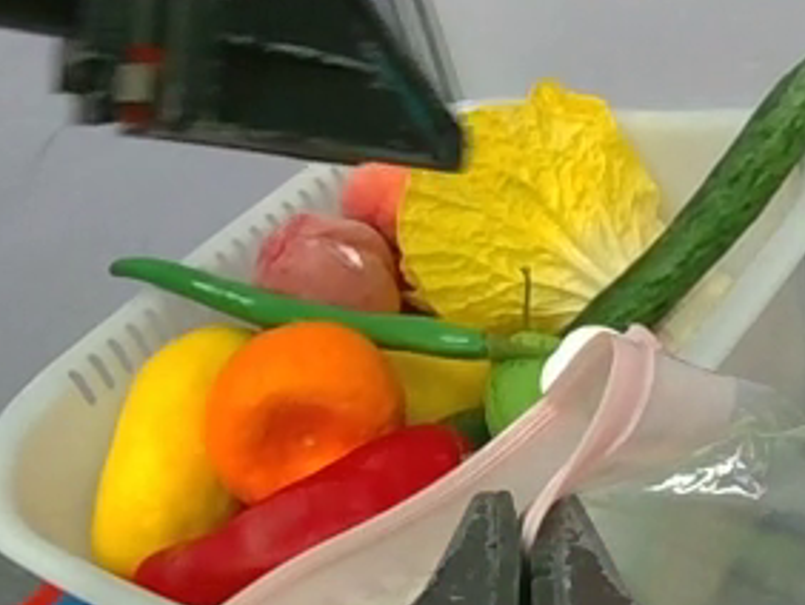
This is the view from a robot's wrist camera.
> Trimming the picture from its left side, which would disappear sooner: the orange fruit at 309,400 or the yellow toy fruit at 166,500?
The yellow toy fruit.
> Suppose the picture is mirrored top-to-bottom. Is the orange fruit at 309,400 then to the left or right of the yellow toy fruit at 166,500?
Right.
